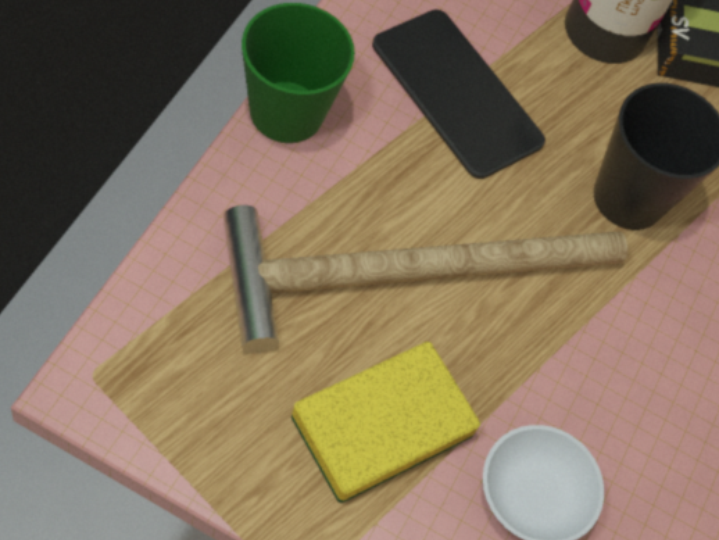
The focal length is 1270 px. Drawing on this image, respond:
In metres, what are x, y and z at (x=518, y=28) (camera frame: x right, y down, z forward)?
(0.139, -0.211, 1.110)

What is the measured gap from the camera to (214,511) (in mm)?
866

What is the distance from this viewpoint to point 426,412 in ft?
2.95

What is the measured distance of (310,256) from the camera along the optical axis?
971 millimetres

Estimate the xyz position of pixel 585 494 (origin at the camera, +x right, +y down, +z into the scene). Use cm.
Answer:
(16.0, 16.0, 90.1)

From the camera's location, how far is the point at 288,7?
97.4 centimetres

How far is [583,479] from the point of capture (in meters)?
0.91

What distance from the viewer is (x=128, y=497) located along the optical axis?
5.625 feet

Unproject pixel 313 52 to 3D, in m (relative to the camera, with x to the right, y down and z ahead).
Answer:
(-0.037, -0.173, 1.008)

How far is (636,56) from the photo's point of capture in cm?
111.2

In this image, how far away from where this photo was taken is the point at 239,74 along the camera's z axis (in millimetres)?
2070

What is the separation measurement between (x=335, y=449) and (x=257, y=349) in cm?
9.8

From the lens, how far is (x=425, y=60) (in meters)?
1.07
